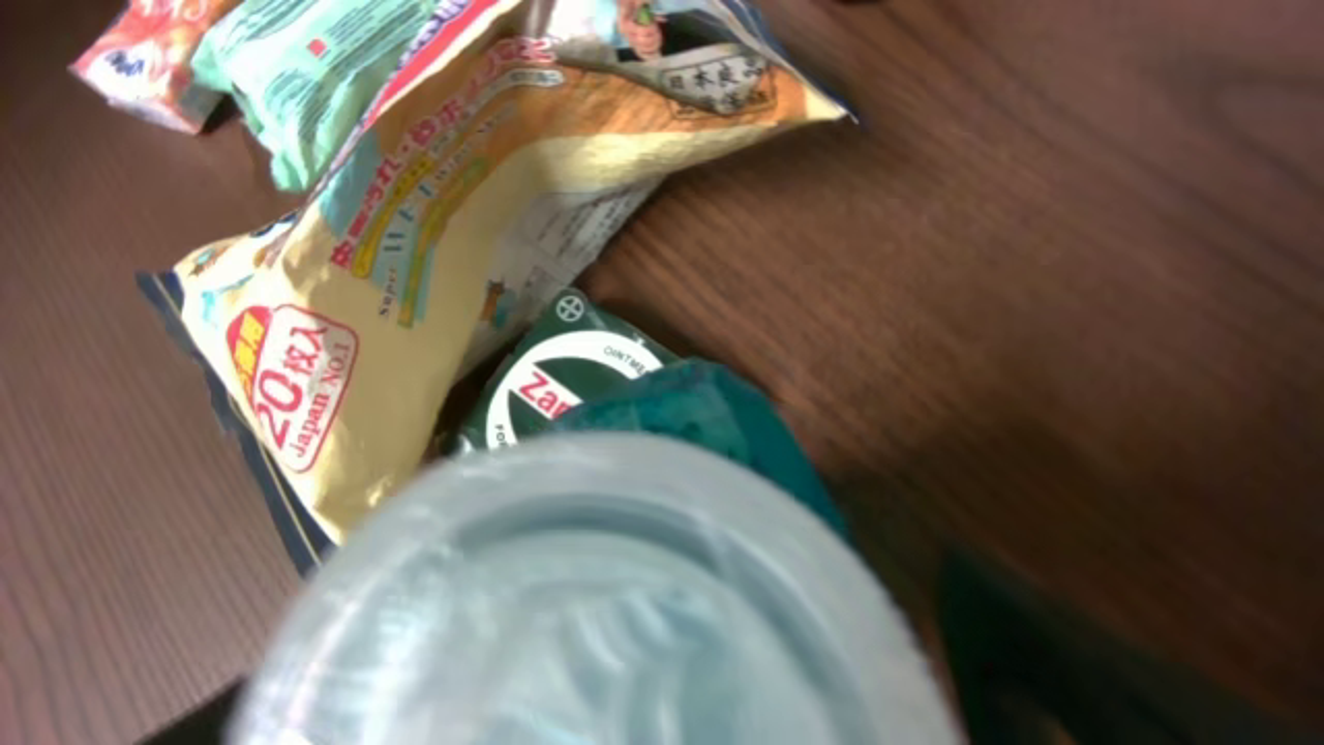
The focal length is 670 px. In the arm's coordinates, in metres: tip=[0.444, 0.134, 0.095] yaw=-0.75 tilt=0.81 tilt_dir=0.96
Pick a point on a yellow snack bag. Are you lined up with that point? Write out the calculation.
Yellow snack bag: pixel (549, 102)
Where the gripper would land if lowered straight down: (708, 622)
Gap right in the image ≈ -0.033 m
Gap up in the image ≈ 0.124 m
Image right, in the arm's axes = (cos(yaw), sin(yaw)) = (cos(-0.75), sin(-0.75)) = (0.732, -0.682)
Image up, in the arm's axes = (-sin(yaw), cos(yaw)) = (0.682, 0.732)
Move = gap right · image right + gap up · image up = -0.033 · (0.732, -0.682) + 0.124 · (0.682, 0.732) = (0.060, 0.113) m
Target = tip + move = (0.444, 0.134) + (0.060, 0.113) = (0.504, 0.247) m
Length of the move = √(0.060² + 0.113²) = 0.128 m
Lined up (within 0.02 m)? 0.128 ≥ 0.02, so no
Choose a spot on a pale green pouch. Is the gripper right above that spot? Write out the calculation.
Pale green pouch: pixel (301, 54)
Where the gripper would land if lowered straight down: (708, 622)
Gap right in the image ≈ -0.139 m
Gap up in the image ≈ 0.187 m
Image right, in the arm's axes = (cos(yaw), sin(yaw)) = (cos(-0.75), sin(-0.75)) = (0.732, -0.682)
Image up, in the arm's axes = (-sin(yaw), cos(yaw)) = (0.682, 0.732)
Move = gap right · image right + gap up · image up = -0.139 · (0.732, -0.682) + 0.187 · (0.682, 0.732) = (0.026, 0.232) m
Target = tip + move = (0.444, 0.134) + (0.026, 0.232) = (0.470, 0.366) m
Length of the move = √(0.026² + 0.232²) = 0.233 m
Lined up (within 0.02 m)? 0.233 ≥ 0.02, so no
